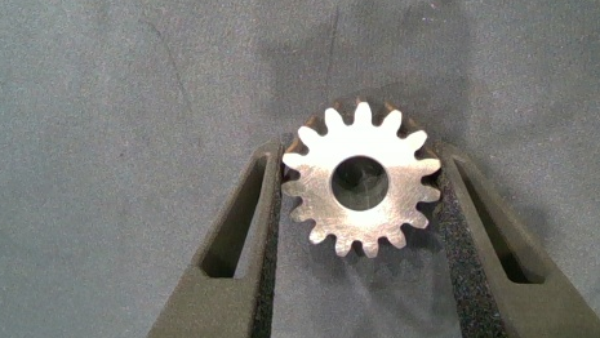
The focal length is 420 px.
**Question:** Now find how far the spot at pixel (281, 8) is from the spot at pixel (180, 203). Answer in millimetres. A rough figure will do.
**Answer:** 71 millimeters

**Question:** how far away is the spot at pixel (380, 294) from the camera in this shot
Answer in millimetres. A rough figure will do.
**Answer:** 142 millimeters

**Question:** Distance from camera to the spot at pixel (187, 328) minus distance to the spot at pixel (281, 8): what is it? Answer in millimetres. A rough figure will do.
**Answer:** -54 millimeters

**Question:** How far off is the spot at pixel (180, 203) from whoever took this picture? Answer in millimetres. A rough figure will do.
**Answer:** 142 millimeters

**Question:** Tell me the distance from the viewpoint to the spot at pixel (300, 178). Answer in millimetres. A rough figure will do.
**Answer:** 116 millimeters

